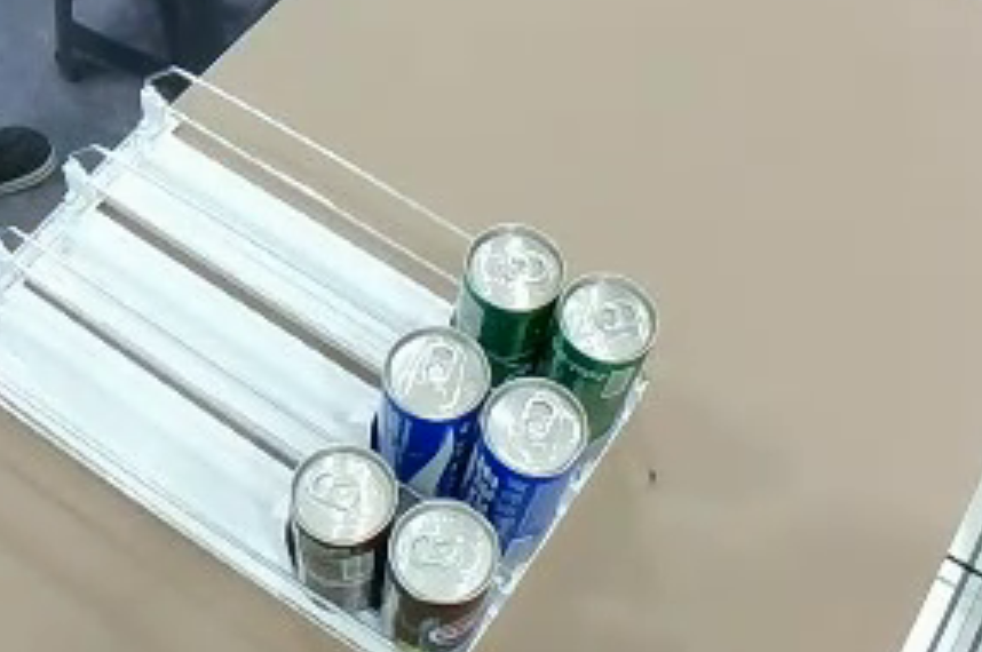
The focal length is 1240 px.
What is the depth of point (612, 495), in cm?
72.7
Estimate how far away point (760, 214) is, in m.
0.821
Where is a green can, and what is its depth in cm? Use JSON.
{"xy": [609, 320], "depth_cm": 60.8}
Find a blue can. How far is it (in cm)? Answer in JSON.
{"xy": [434, 368], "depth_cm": 59.2}
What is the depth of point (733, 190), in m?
0.826
